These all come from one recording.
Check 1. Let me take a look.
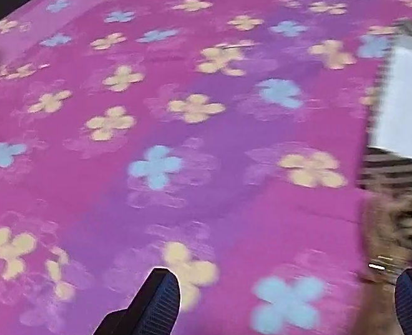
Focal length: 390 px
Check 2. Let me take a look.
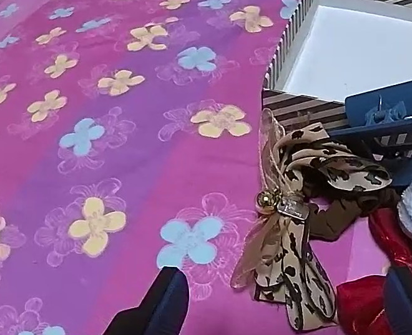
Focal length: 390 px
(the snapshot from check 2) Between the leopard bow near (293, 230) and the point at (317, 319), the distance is 5cm.
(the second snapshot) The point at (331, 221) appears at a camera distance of 20cm.
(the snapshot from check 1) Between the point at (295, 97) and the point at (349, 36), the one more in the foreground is the point at (295, 97).
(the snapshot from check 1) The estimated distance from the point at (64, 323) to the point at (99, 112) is 19cm.
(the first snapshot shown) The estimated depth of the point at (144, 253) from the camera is 23cm.
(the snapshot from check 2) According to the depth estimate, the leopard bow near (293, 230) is 19cm from the camera.
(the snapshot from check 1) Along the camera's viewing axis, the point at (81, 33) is 45cm out.
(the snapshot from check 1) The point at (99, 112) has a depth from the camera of 33cm.
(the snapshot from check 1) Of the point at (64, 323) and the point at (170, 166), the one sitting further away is the point at (170, 166).
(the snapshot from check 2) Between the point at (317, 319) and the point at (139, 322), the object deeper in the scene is the point at (317, 319).
